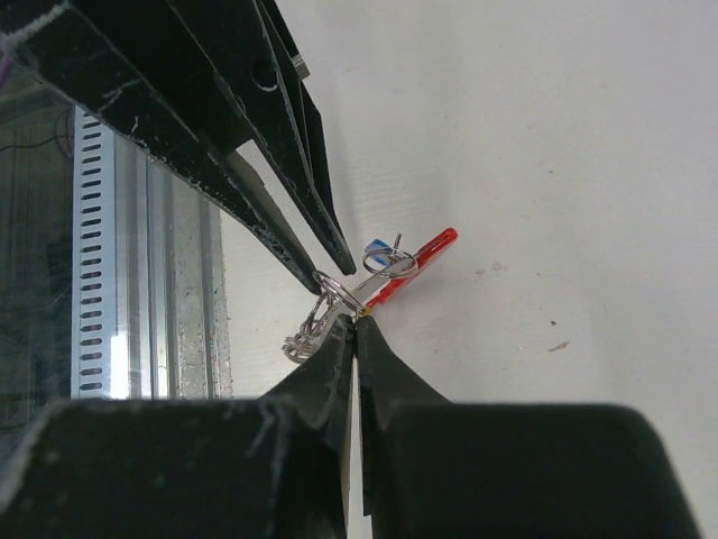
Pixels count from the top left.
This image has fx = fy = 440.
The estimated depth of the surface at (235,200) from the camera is 15.1 centimeters.
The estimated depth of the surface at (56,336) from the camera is 34.2 centimeters.
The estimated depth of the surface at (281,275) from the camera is 32.9 centimeters.
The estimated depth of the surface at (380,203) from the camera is 33.0 centimeters.
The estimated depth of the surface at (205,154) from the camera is 14.1 centimeters.
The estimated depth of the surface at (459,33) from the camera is 35.0 centimeters.
